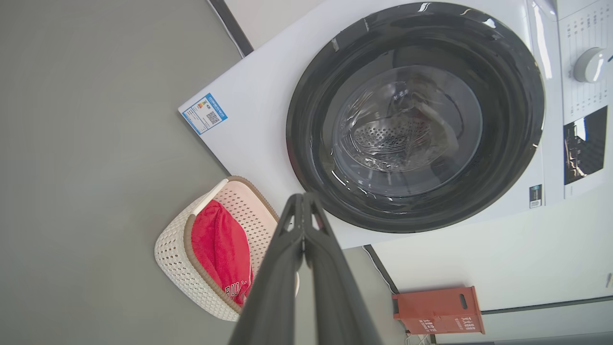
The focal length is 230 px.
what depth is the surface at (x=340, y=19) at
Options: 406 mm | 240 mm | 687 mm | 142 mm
406 mm

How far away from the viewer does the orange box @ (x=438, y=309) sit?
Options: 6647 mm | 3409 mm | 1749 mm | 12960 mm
1749 mm

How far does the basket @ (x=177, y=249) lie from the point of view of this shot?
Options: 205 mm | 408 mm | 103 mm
408 mm

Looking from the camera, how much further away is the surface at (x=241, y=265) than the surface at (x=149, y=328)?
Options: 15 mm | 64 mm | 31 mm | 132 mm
132 mm

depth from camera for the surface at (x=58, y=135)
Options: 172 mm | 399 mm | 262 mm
399 mm

